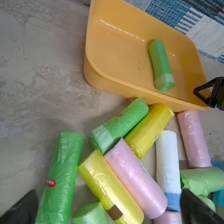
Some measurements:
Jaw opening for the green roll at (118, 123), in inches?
roughly 1.5 inches
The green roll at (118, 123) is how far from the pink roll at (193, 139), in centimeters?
roughly 21.0 centimeters
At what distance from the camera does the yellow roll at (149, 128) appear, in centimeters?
roughly 29.0 centimeters
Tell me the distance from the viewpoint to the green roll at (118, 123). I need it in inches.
roughly 10.6 inches
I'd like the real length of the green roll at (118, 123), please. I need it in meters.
roughly 0.143 meters
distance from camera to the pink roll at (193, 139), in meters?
roughly 0.352 meters
